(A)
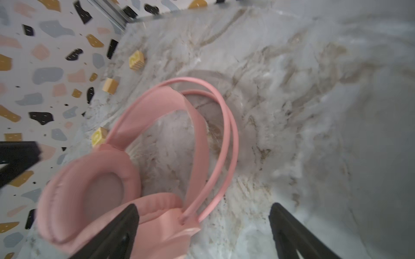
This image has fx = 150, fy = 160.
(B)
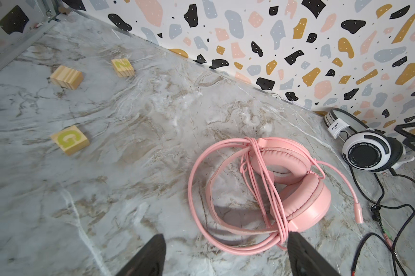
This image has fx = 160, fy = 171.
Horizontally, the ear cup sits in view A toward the left.
